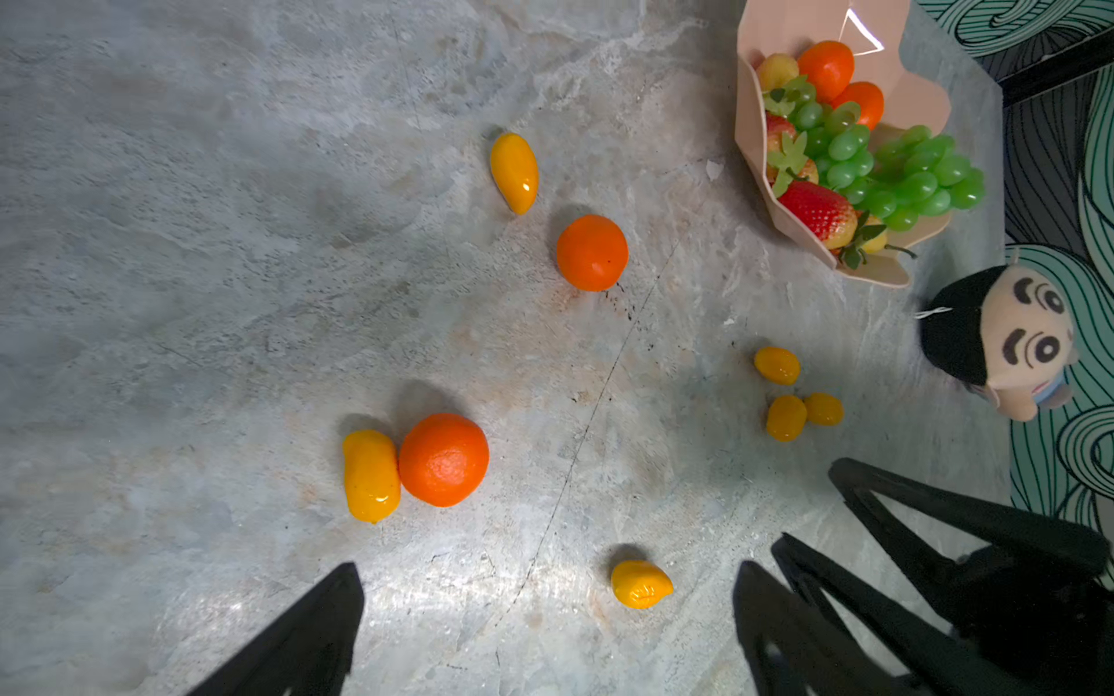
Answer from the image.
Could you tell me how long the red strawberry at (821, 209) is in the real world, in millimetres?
54 mm
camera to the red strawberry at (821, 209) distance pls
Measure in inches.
10.5 in
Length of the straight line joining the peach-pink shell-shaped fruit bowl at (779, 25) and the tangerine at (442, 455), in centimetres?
39.4 cm
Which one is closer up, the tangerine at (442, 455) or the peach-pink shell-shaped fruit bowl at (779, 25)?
the tangerine
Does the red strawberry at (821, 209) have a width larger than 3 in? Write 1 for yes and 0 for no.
0
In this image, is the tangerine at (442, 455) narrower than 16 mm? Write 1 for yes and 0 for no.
0
